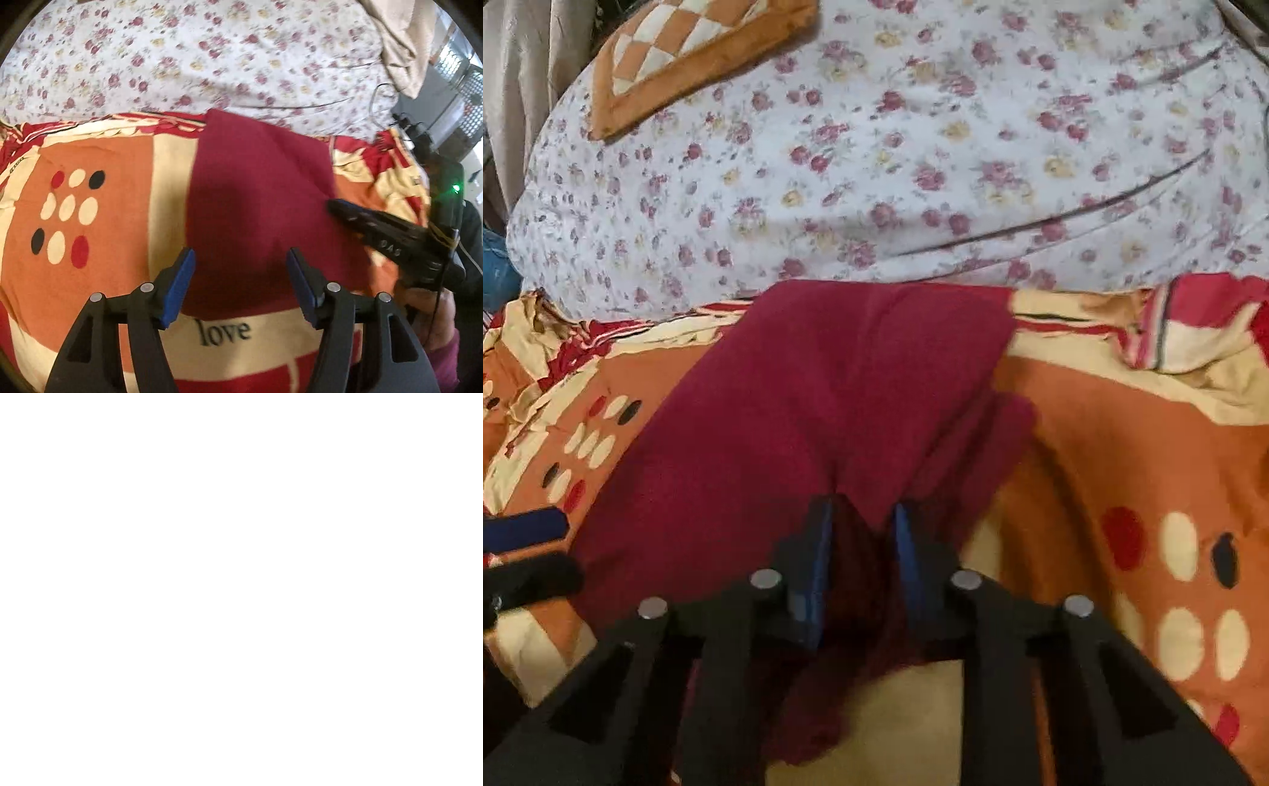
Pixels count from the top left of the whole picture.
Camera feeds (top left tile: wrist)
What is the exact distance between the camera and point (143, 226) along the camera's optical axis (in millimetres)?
181

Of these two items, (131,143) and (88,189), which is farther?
(131,143)

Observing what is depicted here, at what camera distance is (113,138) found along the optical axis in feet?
0.819

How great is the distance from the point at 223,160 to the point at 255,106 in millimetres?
232

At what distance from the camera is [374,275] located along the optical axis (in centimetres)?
23.7

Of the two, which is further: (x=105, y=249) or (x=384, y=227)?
(x=105, y=249)

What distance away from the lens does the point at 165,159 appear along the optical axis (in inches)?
9.82

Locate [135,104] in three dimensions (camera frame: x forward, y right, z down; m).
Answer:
(0.283, -0.207, -0.191)

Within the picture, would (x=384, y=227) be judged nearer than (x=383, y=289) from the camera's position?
Yes

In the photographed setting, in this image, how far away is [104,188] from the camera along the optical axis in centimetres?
18.9

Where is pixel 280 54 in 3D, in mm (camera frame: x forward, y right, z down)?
(323, 90, -343)

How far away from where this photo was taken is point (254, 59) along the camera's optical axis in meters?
0.314

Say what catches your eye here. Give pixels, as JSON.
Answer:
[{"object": "dark red garment", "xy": [256, 205]}]

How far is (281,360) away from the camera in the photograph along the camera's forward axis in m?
0.143

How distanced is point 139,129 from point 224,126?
171 mm

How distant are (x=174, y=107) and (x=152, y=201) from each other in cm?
22.0

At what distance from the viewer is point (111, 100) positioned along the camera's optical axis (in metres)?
0.256

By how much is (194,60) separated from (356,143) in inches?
16.98
